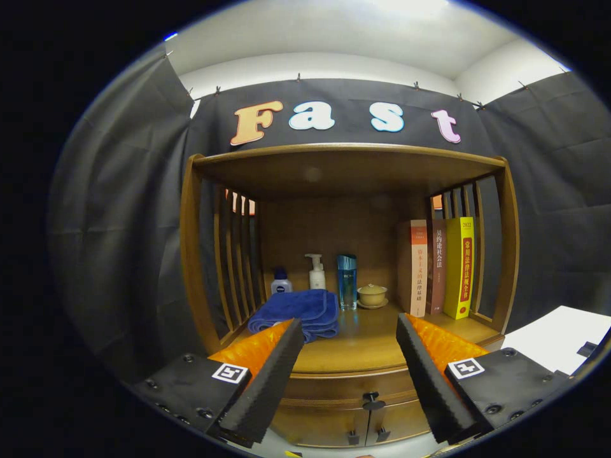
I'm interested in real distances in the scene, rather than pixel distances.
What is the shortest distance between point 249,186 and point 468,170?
1.508 feet

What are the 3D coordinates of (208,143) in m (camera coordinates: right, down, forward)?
(-0.553, -0.530, 0.960)

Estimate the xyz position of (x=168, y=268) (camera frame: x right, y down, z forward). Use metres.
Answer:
(-0.640, 0.192, 0.784)

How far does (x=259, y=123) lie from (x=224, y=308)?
0.99m

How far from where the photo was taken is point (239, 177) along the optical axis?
1.246 ft

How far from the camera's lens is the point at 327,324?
0.37 m

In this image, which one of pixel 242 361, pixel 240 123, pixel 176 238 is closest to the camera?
pixel 242 361

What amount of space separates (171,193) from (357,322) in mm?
1002

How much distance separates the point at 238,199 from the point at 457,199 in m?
0.56

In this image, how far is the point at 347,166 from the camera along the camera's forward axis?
0.34m

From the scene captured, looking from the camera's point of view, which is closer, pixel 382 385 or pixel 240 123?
pixel 382 385

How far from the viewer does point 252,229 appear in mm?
617

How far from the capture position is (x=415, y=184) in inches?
17.47

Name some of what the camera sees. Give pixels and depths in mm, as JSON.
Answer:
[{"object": "cabinet", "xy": [507, 254], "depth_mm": 229}, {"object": "drawer", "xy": [345, 385], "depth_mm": 239}, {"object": "folded blue towel", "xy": [300, 312], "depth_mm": 402}, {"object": "small lidded cup", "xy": [372, 295], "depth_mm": 506}, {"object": "countertop", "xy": [364, 346], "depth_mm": 321}]

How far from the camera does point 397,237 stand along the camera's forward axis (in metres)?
0.57

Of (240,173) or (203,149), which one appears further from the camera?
(203,149)

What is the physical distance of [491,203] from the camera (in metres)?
0.69

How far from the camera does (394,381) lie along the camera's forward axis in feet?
0.78
